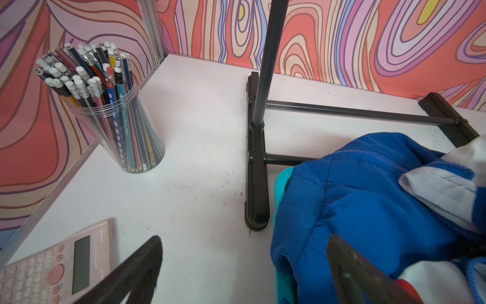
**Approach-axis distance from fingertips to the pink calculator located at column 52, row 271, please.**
The pink calculator located at column 52, row 271: 6.8 cm.

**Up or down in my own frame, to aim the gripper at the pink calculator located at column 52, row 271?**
It's down in the gripper's frame.

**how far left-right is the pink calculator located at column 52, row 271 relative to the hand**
24.8 cm to the left.

